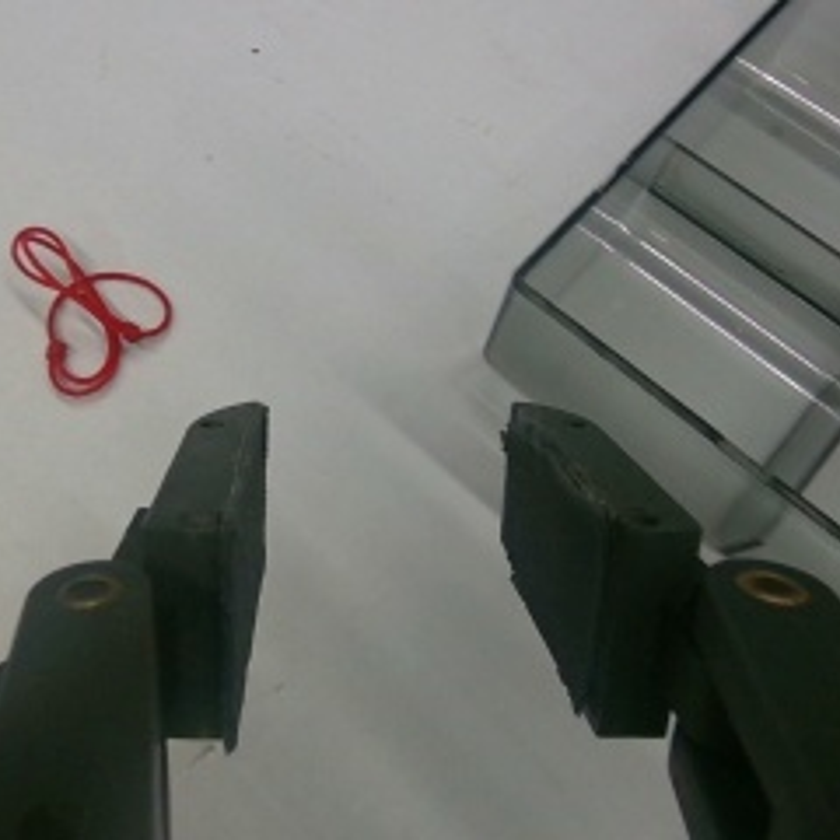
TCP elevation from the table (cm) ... 5.0
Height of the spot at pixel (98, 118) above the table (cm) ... 0.0
